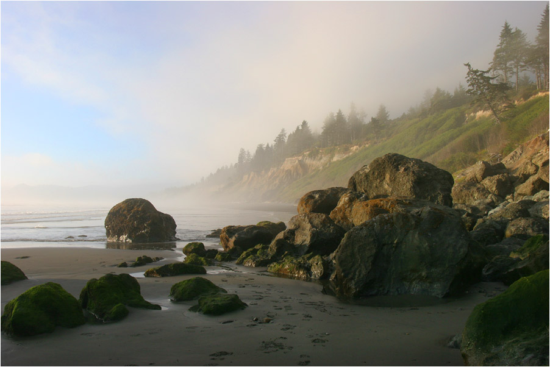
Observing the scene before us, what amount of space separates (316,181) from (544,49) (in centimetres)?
4585

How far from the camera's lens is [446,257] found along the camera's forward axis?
7.05 meters

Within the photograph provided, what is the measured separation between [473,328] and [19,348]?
5.53m

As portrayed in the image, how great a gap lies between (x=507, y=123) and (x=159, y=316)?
157ft

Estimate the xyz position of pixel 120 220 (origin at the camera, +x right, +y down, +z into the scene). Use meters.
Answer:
(-9.22, 2.24, 19.67)

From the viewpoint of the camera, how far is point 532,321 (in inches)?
144

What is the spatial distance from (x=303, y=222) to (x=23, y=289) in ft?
27.0

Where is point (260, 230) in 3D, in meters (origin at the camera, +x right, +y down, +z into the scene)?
(-0.69, 2.19, 15.24)

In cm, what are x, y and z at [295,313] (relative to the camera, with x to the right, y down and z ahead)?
(36, 229, 579)

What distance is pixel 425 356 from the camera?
3.90 m

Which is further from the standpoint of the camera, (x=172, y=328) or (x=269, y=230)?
(x=269, y=230)

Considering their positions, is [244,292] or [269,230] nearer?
[244,292]

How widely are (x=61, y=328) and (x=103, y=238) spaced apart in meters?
17.1

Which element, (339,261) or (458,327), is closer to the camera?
(458,327)

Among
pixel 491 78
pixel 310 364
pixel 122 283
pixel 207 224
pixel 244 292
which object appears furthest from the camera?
pixel 491 78

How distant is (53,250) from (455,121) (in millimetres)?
66845

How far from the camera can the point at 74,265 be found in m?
11.3

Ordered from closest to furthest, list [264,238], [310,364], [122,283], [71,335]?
[310,364], [71,335], [122,283], [264,238]

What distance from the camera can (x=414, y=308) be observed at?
6.21 m

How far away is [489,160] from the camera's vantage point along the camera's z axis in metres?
34.2

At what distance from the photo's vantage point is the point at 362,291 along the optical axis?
23.7 ft

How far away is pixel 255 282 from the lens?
29.2 ft

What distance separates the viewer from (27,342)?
4285mm
